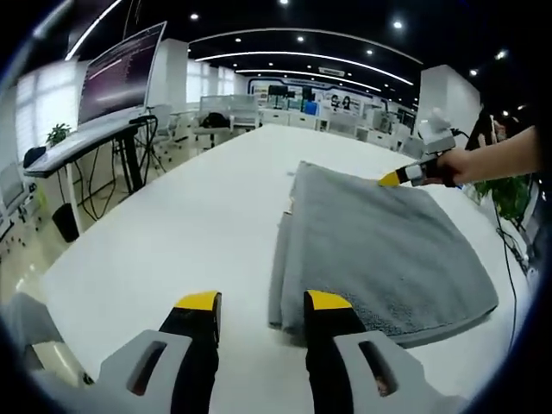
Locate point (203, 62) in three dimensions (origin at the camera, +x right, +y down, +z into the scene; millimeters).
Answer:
(-2031, -4514, 3969)

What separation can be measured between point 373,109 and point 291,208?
3868 millimetres

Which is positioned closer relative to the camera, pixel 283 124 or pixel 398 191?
pixel 398 191

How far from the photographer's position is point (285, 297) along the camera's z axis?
5.28 inches

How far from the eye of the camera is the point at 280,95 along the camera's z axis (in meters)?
4.998

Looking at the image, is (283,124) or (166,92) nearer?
(283,124)

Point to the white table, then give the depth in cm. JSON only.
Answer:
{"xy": [172, 224], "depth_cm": 20.0}

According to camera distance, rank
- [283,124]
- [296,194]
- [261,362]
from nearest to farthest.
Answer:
[261,362] → [296,194] → [283,124]

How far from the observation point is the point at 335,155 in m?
0.534

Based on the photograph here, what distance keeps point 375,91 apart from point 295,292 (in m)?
7.342

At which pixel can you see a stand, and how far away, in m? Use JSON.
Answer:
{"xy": [131, 162], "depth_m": 0.424}

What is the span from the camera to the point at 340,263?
0.562 feet

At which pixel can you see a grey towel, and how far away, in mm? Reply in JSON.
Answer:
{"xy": [379, 245], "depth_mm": 196}

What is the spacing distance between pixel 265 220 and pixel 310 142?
0.524 metres

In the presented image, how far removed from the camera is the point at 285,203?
10.23 inches

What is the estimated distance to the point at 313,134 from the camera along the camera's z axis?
32.89 inches

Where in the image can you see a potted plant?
(509, 194)

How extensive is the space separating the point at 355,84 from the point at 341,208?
7.032 metres

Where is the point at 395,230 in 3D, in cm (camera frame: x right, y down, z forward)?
(18.5, 3.1, 22.3)

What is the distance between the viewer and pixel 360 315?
119 mm

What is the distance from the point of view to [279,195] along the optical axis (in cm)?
28.0
